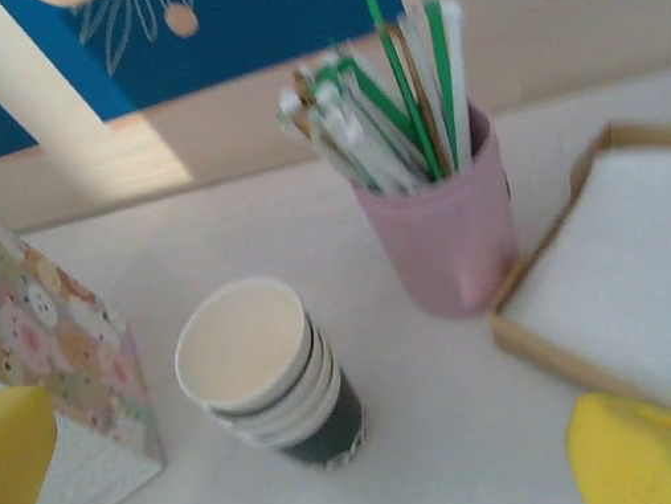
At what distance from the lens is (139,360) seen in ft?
1.840

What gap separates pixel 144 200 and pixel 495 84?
528 millimetres

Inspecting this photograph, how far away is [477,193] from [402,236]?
0.060 metres

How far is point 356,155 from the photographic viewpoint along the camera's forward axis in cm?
31.8

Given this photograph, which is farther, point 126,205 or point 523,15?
point 126,205

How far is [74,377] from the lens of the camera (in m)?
0.420

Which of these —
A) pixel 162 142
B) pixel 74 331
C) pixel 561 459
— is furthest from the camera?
pixel 162 142

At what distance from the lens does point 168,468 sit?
46.6cm

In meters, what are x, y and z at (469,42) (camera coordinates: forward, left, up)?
(0.536, -0.138, 0.217)

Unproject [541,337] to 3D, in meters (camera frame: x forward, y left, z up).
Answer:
(0.358, -0.137, -0.057)

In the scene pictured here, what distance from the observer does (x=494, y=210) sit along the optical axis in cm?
37.0

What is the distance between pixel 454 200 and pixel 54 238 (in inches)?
26.93

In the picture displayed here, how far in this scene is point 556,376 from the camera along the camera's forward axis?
38.7cm

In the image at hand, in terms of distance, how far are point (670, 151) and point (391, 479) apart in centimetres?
33.8

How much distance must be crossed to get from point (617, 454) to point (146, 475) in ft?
1.508

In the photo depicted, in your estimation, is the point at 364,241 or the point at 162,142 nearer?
the point at 364,241

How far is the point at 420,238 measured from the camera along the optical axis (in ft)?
1.223

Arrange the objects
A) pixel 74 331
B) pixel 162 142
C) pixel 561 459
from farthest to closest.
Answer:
pixel 162 142 → pixel 74 331 → pixel 561 459

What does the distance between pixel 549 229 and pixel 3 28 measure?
62.4 cm

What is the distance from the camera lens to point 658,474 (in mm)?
76

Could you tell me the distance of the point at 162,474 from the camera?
1.527ft

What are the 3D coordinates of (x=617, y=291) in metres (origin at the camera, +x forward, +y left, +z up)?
(0.374, -0.196, -0.027)

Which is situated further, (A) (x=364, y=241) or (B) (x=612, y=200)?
(A) (x=364, y=241)
